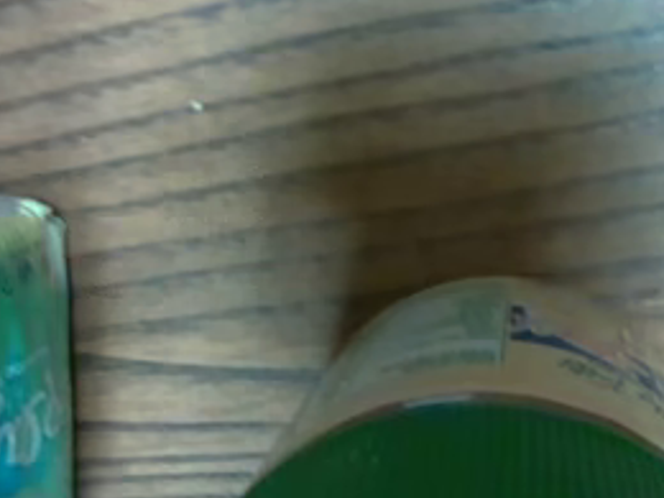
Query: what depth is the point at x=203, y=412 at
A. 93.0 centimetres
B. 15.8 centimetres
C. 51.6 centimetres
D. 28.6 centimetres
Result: B
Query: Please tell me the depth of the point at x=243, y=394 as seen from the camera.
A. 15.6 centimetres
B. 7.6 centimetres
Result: A
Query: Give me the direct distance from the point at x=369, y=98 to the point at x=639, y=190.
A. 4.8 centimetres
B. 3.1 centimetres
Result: A
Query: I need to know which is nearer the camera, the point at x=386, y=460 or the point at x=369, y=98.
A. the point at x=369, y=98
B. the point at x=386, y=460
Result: B
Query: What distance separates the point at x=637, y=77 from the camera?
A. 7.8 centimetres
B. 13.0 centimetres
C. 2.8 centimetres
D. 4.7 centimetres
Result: B
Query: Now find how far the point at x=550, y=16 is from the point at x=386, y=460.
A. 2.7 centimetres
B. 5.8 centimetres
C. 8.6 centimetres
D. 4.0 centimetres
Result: C
